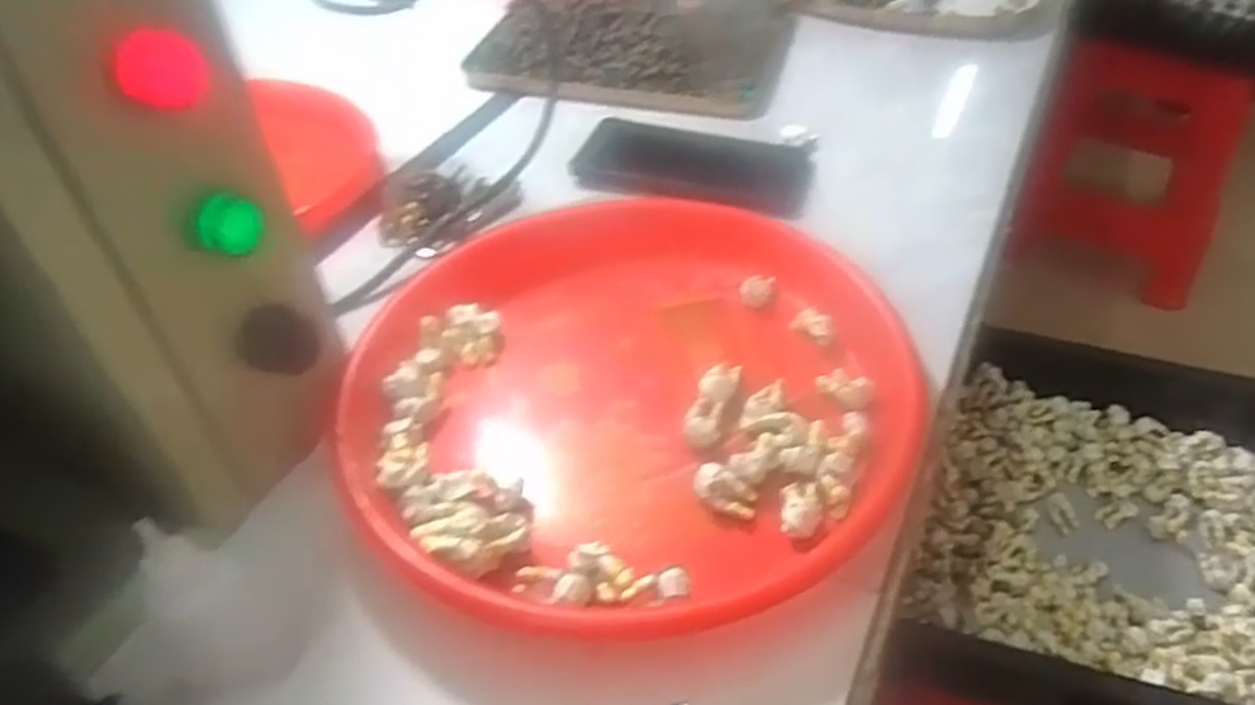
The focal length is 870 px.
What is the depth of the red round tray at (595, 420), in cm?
47.6
